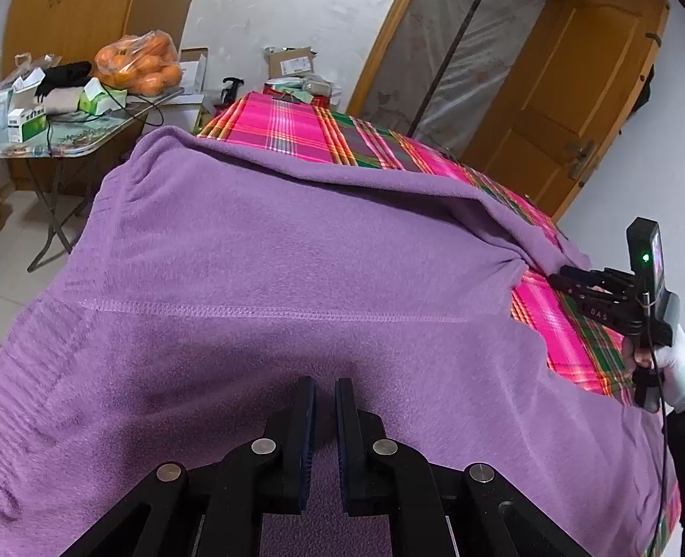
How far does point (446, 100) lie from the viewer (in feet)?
5.34

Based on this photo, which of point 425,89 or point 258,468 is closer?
point 258,468

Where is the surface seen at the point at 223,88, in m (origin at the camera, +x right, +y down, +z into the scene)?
(-0.573, -0.966, 1.257)

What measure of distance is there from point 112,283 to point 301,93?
1.27m

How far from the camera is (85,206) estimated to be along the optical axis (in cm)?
98.4

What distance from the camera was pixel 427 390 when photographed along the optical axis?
0.445 feet

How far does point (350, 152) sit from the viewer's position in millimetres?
357

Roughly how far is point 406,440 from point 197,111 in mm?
1500

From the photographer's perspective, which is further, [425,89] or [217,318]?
[425,89]

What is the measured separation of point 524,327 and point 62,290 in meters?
0.27

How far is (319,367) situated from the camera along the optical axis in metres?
0.12

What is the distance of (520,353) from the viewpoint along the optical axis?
0.563 feet

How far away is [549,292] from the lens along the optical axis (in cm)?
31.0

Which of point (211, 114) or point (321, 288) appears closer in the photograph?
point (321, 288)

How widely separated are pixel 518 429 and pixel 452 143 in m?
2.06

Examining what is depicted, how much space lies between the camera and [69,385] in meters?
0.08

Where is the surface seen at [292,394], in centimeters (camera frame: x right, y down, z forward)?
(-1.9, 4.5, 11.3)

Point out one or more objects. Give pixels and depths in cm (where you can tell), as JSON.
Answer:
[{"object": "matt purple fleece sweater", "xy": [250, 283], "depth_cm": 14.3}, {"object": "glossy varnished wooden door", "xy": [575, 92]}]
